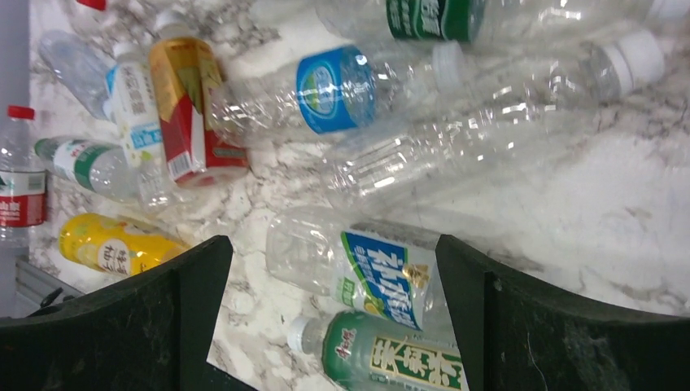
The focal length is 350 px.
Is the white-capped bottle at pixel (x=363, y=262) out of reach for the gripper fingertips if they can only go 0.2 m in a straight line? Reply YES or NO.
NO.
Locate the yellow bottle at pixel (x=104, y=243) first; is the white-capped bottle at pixel (x=363, y=262) on its left or right side in the image?
right
do the fingertips undershoot the yellow bottle at pixel (x=104, y=243) when the gripper goes 0.1 m forward? Reply YES or NO.
YES.
